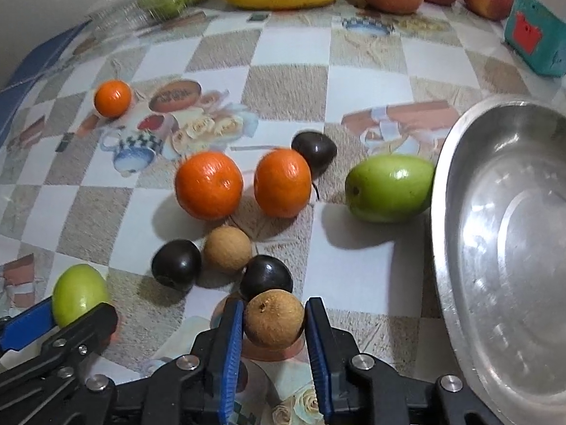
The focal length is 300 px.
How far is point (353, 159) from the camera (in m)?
0.18
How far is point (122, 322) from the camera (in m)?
0.17
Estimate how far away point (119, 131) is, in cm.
23.3
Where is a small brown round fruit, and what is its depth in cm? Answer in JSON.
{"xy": [273, 313], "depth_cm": 10.9}
